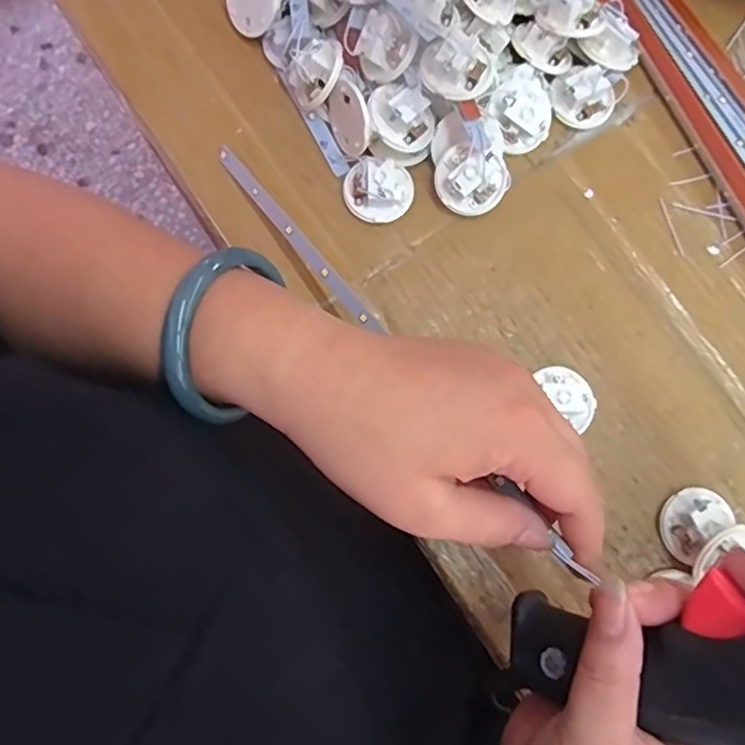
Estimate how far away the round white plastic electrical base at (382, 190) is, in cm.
34.2
